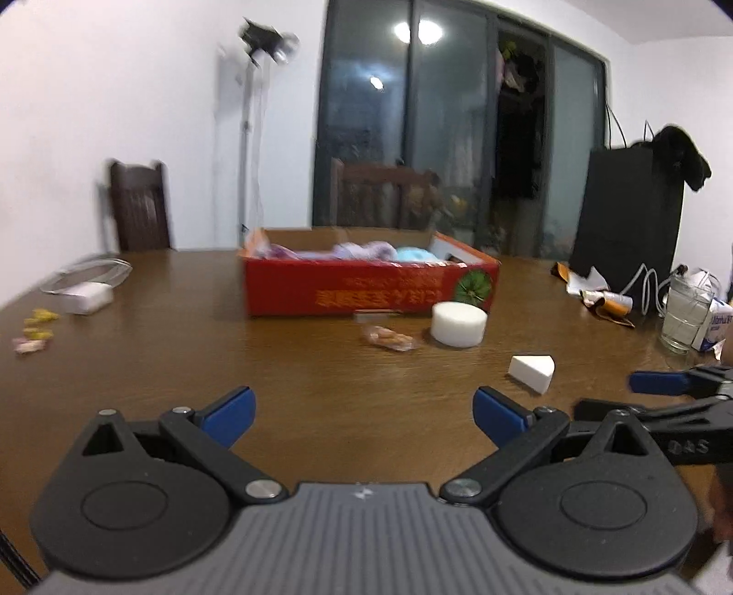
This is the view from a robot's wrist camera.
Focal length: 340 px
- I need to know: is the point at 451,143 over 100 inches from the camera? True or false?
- false
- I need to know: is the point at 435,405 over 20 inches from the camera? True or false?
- false
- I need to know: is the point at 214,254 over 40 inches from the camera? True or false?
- false
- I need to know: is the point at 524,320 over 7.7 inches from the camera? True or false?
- true
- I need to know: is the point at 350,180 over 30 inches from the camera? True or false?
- true
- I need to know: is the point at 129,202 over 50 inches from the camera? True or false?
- false
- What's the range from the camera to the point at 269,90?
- 64.8 inches or so.
